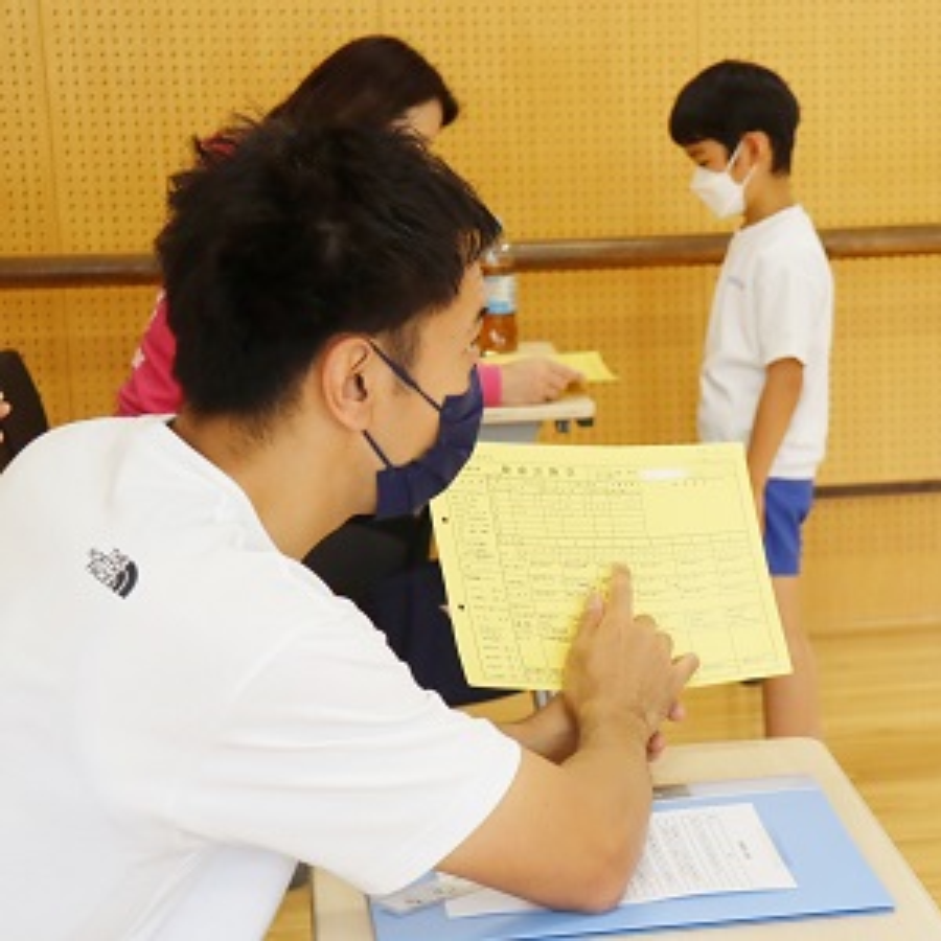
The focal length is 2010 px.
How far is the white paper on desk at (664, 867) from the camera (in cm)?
164.1
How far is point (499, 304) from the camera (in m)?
4.164
